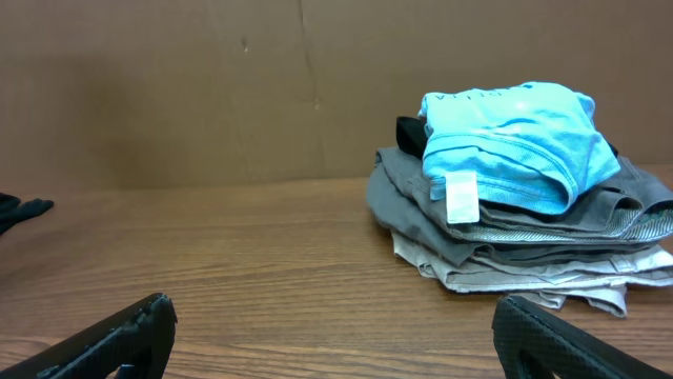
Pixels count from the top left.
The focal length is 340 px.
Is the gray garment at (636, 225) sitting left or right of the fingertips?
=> right
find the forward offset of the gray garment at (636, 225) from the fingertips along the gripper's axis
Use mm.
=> roughly 192 millimetres
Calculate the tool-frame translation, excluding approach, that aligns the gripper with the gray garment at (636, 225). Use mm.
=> right by 271 millimetres and down by 86 millimetres
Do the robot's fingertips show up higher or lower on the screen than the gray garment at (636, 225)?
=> lower
